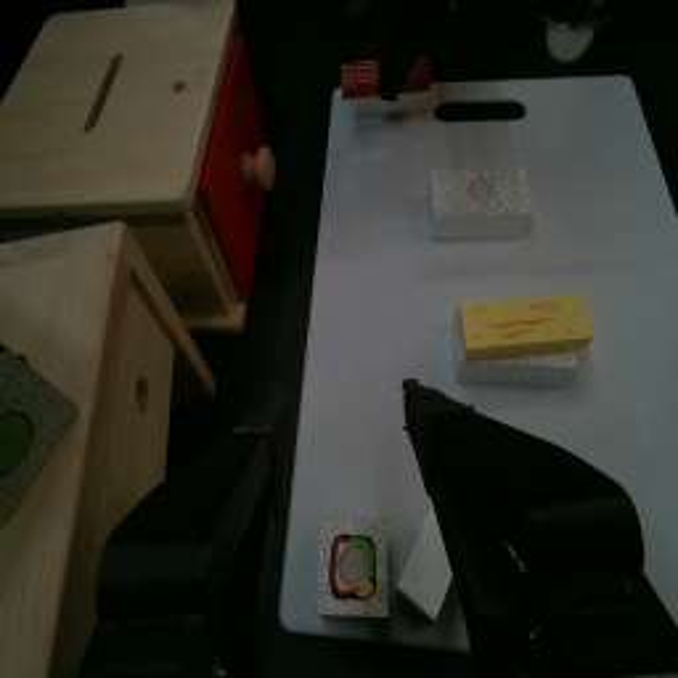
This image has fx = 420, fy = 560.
<question>Could you tell me the width of the small picture card at pixel <353, 554> (centimeters)? Just the number.</question>
<answer>3.6</answer>
<question>I'd like the distance from the camera to the small picture card at pixel <353, 554>. Give it in centimeters. Just the number.</question>
<answer>21.9</answer>
